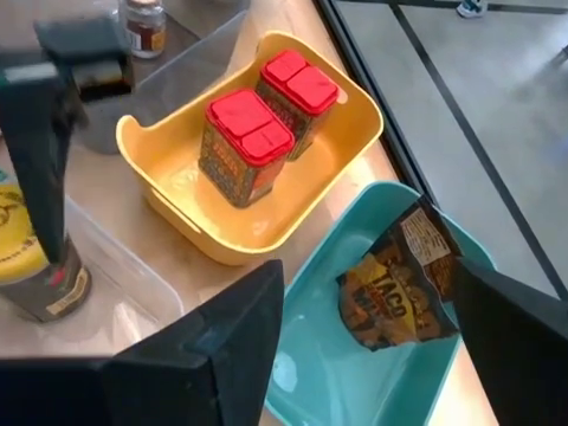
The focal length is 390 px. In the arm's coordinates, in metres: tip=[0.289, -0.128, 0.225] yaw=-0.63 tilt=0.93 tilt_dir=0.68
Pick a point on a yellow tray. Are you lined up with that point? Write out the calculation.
Yellow tray: at (348, 124)
Spot straight below the gripper: (244, 375)
Offset right in the picture: about 0.070 m
Offset up in the picture: about 0.234 m
Picture right, in the arm's axes = (cos(yaw), sin(yaw)) = (cos(-0.63), sin(-0.63)) = (0.808, -0.589)
Picture up, in the arm's axes = (-sin(yaw), cos(yaw)) = (0.589, 0.808)
Move = offset right * picture right + offset up * picture up = 0.070 * (0.808, -0.589) + 0.234 * (0.589, 0.808) = (0.194, 0.148) m
New position = tip + move = (0.289, -0.128) + (0.194, 0.148) = (0.483, 0.020) m
Length of the move = sqrt(0.194^2 + 0.148^2) = 0.244 m
Lined up (within 0.02 m)? 0.244 >= 0.02, so no
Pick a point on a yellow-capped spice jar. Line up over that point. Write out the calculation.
Yellow-capped spice jar: at (5, 255)
Spot straight below the gripper: (244, 375)
Offset right in the picture: about -0.132 m
Offset up in the picture: about 0.032 m
Picture right, in the arm's axes = (cos(yaw), sin(yaw)) = (cos(-0.63), sin(-0.63)) = (0.808, -0.589)
Picture up, in the arm's axes = (-sin(yaw), cos(yaw)) = (0.589, 0.808)
Move = offset right * picture right + offset up * picture up = -0.132 * (0.808, -0.589) + 0.032 * (0.589, 0.808) = (-0.088, 0.104) m
New position = tip + move = (0.289, -0.128) + (-0.088, 0.104) = (0.201, -0.024) m
Length of the move = sqrt((-0.088)^2 + 0.104^2) = 0.136 m
Lined up already (within 0.02 m)? 0.136 >= 0.02, so no
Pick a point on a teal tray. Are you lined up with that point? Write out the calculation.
Teal tray: at (342, 379)
Spot straight below the gripper: (244, 375)
Offset right in the picture: about 0.082 m
Offset up in the picture: about 0.001 m
Picture right, in the arm's axes = (cos(yaw), sin(yaw)) = (cos(-0.63), sin(-0.63)) = (0.808, -0.589)
Picture up, in the arm's axes = (-sin(yaw), cos(yaw)) = (0.589, 0.808)
Move = offset right * picture right + offset up * picture up = 0.082 * (0.808, -0.589) + 0.001 * (0.589, 0.808) = (0.067, -0.047) m
New position = tip + move = (0.289, -0.128) + (0.067, -0.047) = (0.356, -0.175) m
Length of the move = sqrt(0.067^2 + (-0.047)^2) = 0.082 m
Lined up (within 0.02 m)? 0.082 >= 0.02, so no
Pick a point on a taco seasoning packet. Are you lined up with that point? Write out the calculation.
Taco seasoning packet: at (407, 284)
Spot straight below the gripper: (244, 375)
Offset right in the picture: about 0.089 m
Offset up in the picture: about 0.051 m
Picture right, in the arm's axes = (cos(yaw), sin(yaw)) = (cos(-0.63), sin(-0.63)) = (0.808, -0.589)
Picture up, in the arm's axes = (-sin(yaw), cos(yaw)) = (0.589, 0.808)
Move = offset right * picture right + offset up * picture up = 0.089 * (0.808, -0.589) + 0.051 * (0.589, 0.808) = (0.102, -0.011) m
New position = tip + move = (0.289, -0.128) + (0.102, -0.011) = (0.391, -0.139) m
Length of the move = sqrt(0.102^2 + (-0.011)^2) = 0.103 m
Lined up (within 0.02 m)? 0.103 >= 0.02, so no
